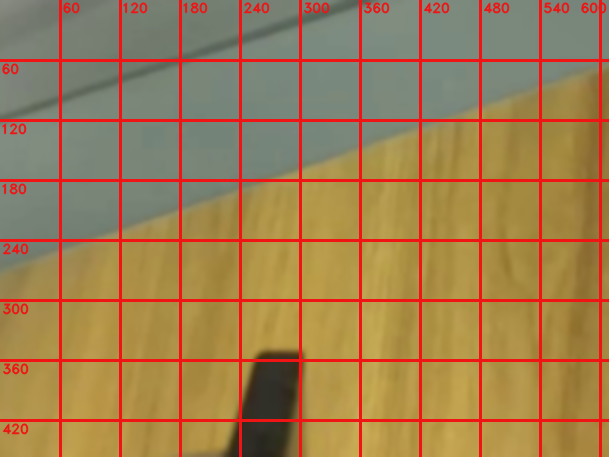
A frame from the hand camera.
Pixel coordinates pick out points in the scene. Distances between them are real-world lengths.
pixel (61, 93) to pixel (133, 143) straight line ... 168 mm.
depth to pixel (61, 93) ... 1226 mm.
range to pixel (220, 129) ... 1024 mm.
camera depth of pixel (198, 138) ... 1040 mm.
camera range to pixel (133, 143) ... 1108 mm.
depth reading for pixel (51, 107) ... 1232 mm.
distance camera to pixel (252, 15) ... 1039 mm.
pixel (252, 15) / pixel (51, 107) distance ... 314 mm.
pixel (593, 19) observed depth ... 775 mm.
